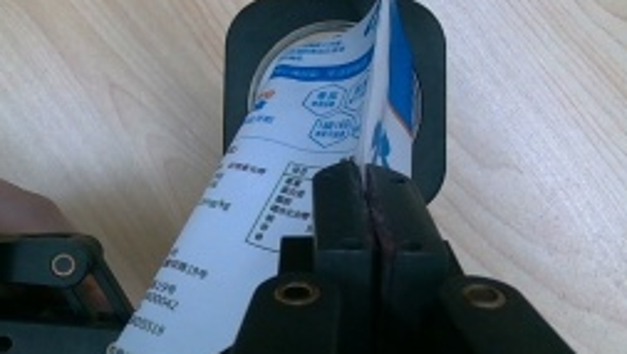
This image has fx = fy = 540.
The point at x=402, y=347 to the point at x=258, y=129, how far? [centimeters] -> Approx. 7.7 cm.
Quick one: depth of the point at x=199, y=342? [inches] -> Approx. 4.5 in.
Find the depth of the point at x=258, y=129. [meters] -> Approx. 0.142 m.
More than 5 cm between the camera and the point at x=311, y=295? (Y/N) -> Y.
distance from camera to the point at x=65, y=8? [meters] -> Approx. 0.263 m.
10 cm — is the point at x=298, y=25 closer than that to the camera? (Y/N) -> N.
